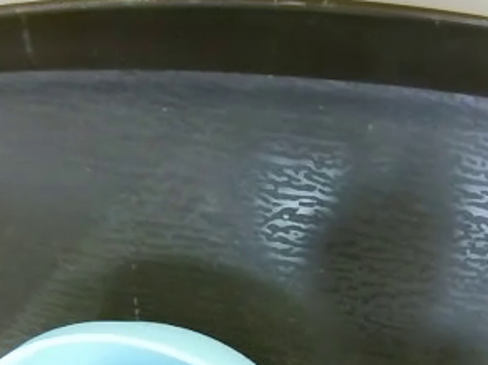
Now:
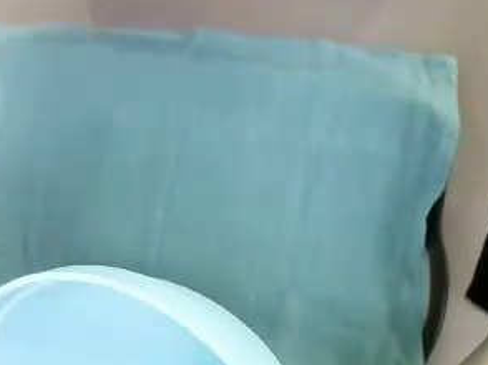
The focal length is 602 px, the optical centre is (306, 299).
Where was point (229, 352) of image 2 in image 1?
moved
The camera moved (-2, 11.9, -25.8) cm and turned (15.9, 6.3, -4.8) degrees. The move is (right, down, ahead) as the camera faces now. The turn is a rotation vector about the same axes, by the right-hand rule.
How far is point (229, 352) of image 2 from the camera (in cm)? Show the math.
In image 1: it moved, so can't triangulate
Depth by eye ≈ 12.3 cm
